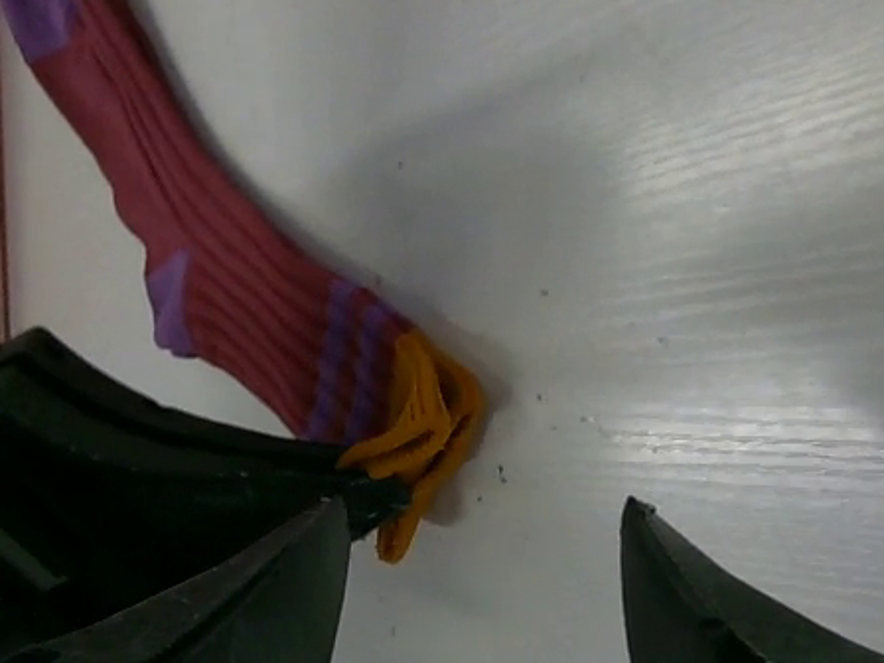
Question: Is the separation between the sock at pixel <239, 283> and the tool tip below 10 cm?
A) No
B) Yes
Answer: A

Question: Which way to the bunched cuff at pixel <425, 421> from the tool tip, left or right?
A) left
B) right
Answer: A

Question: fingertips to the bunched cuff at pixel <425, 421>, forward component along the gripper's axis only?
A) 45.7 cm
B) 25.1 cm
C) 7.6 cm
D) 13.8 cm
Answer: C

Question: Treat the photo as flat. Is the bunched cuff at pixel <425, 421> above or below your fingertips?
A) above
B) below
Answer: A

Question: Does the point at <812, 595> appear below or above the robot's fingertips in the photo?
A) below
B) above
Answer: A

